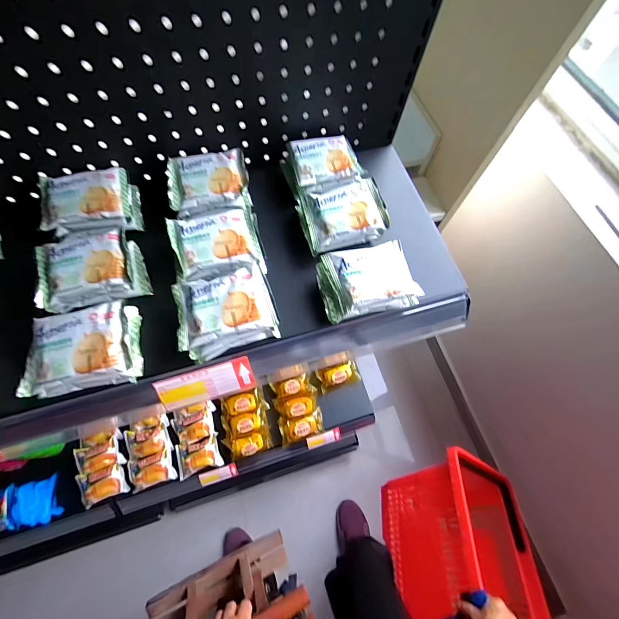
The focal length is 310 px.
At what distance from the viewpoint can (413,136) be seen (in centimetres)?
72.1

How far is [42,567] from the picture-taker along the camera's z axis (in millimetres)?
1225

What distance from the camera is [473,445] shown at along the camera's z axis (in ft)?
3.718

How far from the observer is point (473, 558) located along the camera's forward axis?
1.950 ft

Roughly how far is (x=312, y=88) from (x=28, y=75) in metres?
0.294

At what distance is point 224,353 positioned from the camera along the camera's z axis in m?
0.315

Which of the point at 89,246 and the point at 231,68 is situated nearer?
the point at 231,68

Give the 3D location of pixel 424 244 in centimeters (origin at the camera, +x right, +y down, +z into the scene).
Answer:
(14.7, -8.3, 40.3)

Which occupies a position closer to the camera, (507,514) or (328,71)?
(328,71)

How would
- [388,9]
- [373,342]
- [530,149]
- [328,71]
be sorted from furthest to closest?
[373,342], [530,149], [328,71], [388,9]

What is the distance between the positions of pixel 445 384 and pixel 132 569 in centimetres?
149.4

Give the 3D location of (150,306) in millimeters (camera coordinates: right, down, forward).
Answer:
(-170, -4, 336)

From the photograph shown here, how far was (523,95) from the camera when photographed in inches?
18.99

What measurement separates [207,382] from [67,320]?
13.5 centimetres

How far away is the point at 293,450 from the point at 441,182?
979 mm

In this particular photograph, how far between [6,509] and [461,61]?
1212 millimetres

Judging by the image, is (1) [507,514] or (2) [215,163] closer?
(2) [215,163]

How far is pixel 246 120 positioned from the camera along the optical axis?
0.355 meters

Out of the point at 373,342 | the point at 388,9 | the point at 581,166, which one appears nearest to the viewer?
the point at 388,9

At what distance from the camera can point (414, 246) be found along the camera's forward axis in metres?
0.415

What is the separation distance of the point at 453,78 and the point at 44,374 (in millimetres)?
780

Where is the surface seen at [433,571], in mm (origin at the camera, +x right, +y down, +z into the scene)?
(254, 537, 645)

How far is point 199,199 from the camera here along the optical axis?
13.71 inches
